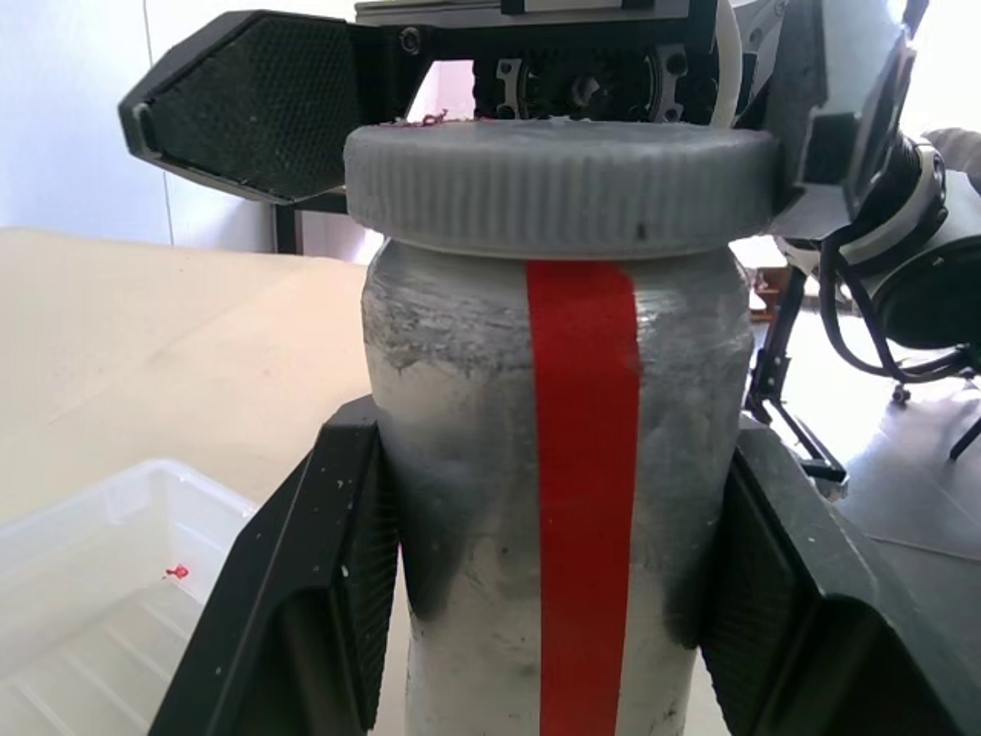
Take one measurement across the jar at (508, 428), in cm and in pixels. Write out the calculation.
True size: about 4.1 cm
Endpoints: (380, 428), (736, 428)
Apparent size = 736 - 380 = 356 px
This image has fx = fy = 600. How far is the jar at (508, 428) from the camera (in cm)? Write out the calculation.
Distance from the camera = focal length * true size / apparent size = 600 * 4.1 / 356 = 6.9 cm
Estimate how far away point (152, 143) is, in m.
0.08
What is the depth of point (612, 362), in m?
0.06
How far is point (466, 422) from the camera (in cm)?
6.3
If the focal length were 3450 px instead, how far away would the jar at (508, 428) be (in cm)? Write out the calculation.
Distance from the camera = focal length * true size / apparent size = 3450 * 4.1 / 356 = 39.7 cm
